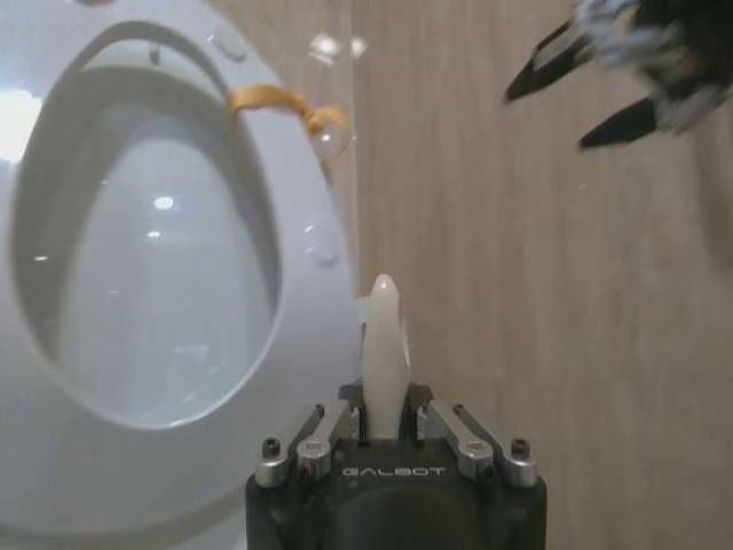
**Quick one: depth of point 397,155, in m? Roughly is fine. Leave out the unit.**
0.86

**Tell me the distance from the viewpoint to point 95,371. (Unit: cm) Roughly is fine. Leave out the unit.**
33

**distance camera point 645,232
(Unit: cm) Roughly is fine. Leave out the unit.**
46

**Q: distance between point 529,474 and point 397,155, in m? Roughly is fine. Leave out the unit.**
0.79

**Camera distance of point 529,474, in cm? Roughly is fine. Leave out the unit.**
12

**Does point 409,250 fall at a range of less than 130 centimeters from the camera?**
Yes.

